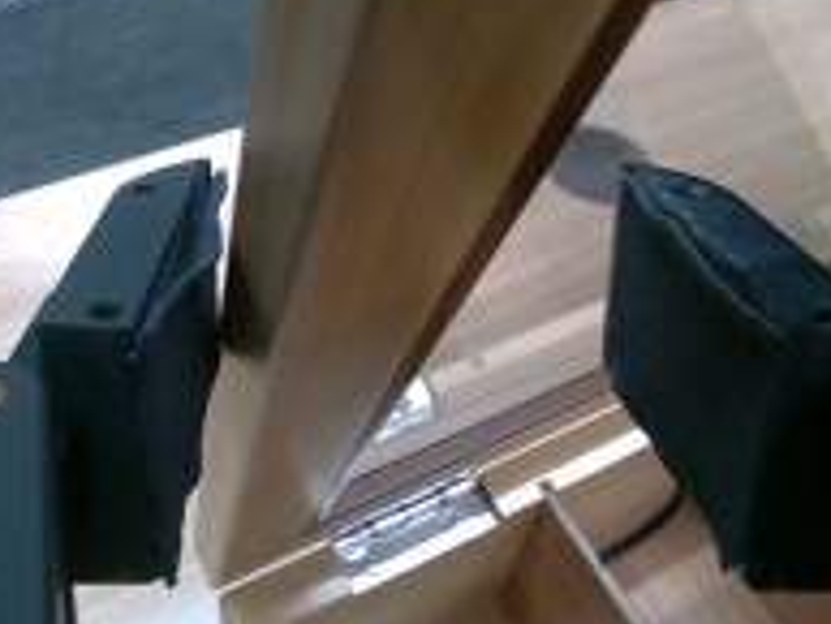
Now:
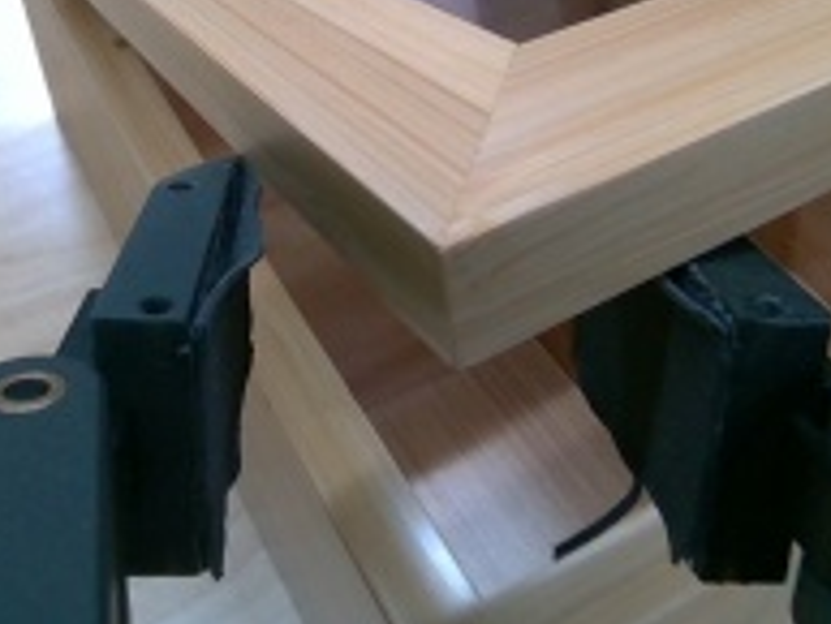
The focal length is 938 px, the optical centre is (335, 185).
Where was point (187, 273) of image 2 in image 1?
on the gripper
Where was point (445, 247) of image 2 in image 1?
moved
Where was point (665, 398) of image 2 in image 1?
on the gripper
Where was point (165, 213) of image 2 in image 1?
on the gripper
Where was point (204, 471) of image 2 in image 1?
on the gripper
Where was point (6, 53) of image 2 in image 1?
hidden
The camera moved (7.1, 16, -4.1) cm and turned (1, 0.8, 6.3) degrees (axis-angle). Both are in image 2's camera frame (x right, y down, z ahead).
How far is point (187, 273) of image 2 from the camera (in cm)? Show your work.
Match in image 1: it moves with the camera, so can't triangulate
Estimated depth ≈ 7.9 cm
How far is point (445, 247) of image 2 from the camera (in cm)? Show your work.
Match in image 1: it moved, so can't triangulate
Estimated depth ≈ 7.3 cm
